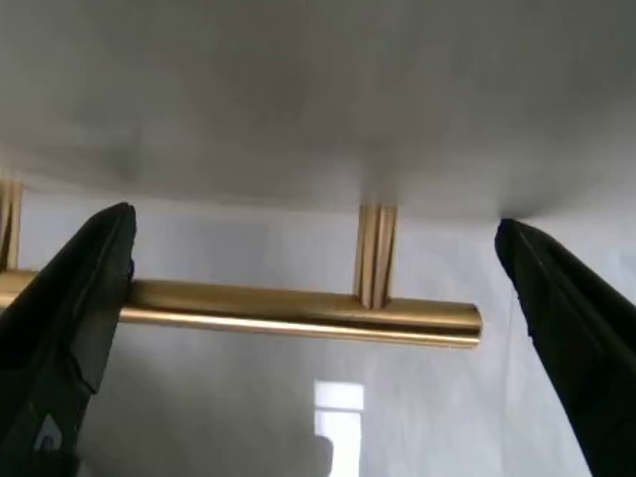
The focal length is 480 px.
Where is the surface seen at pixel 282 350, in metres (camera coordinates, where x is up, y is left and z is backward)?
(-0.121, 0.039, -0.513)

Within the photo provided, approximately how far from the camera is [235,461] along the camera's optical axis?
528mm

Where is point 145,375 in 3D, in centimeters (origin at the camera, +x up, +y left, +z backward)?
(-15.0, 18.9, -50.9)

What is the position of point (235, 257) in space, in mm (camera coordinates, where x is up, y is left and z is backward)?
(-20, 87, -499)

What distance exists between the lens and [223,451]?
52.6cm

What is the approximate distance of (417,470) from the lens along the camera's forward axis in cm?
53.7

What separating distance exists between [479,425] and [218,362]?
0.295 meters

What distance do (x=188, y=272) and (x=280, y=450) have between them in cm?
22.3

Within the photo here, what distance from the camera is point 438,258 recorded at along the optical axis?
51.2cm

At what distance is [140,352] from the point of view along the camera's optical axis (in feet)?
1.658

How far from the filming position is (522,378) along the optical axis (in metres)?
0.536

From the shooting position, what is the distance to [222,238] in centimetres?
49.7

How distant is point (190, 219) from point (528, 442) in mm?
445

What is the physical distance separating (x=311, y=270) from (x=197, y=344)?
0.146 meters

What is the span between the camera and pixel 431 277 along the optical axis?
0.509 meters

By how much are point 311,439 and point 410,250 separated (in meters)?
0.235

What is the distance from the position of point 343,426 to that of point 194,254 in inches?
9.77

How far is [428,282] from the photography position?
0.508 m
